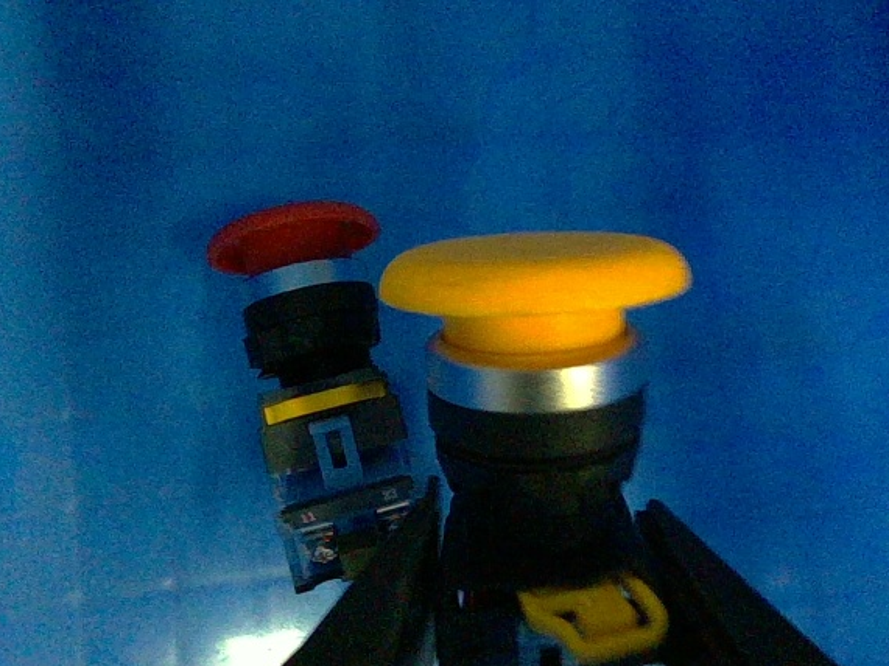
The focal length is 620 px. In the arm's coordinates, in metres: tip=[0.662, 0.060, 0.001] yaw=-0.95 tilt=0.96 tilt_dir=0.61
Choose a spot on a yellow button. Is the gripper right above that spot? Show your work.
Yellow button: at (534, 358)
Where the gripper would land: (536, 520)
Offset right in the picture ≈ -0.003 m
Offset up in the picture ≈ 0.013 m
Picture right, in the arm's axes = (cos(yaw), sin(yaw)) = (cos(-0.95), sin(-0.95)) = (0.582, -0.813)
Picture up, in the arm's axes = (-sin(yaw), cos(yaw)) = (0.813, 0.582)
Move = offset right * picture right + offset up * picture up = -0.003 * (0.582, -0.813) + 0.013 * (0.813, 0.582) = (0.009, 0.010) m
New position = tip + move = (0.662, 0.060) + (0.009, 0.010) = (0.671, 0.070) m
Length of the move = sqrt(0.009^2 + 0.010^2) = 0.013 m
Lined up (within 0.02 m)? 0.013 < 0.02, so yes
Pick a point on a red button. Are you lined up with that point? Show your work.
Red button: at (309, 333)
Where the gripper would land: (536, 520)
Offset right in the picture ≈ -0.048 m
Offset up in the picture ≈ 0.044 m
Picture right, in the arm's axes = (cos(yaw), sin(yaw)) = (cos(-0.95), sin(-0.95)) = (0.582, -0.813)
Picture up, in the arm's axes = (-sin(yaw), cos(yaw)) = (0.813, 0.582)
Move = offset right * picture right + offset up * picture up = -0.048 * (0.582, -0.813) + 0.044 * (0.813, 0.582) = (0.008, 0.065) m
New position = tip + move = (0.662, 0.060) + (0.008, 0.065) = (0.670, 0.125) m
Length of the move = sqrt(0.008^2 + 0.065^2) = 0.065 m
Lined up (within 0.02 m)? 0.065 >= 0.02, so no
